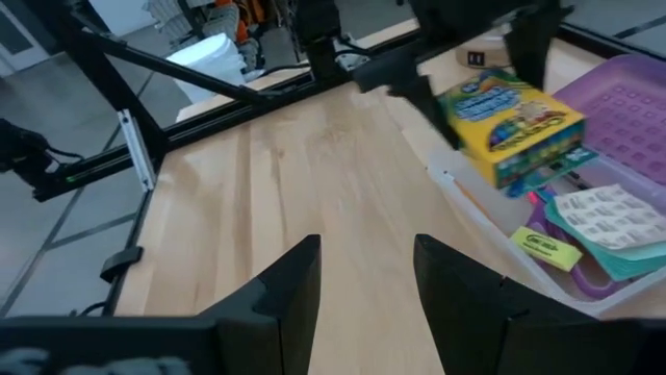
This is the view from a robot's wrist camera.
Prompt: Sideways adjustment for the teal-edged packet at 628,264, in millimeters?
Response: Right 197 millimeters.

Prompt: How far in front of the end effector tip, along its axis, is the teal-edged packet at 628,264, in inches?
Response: ~4.2 inches.

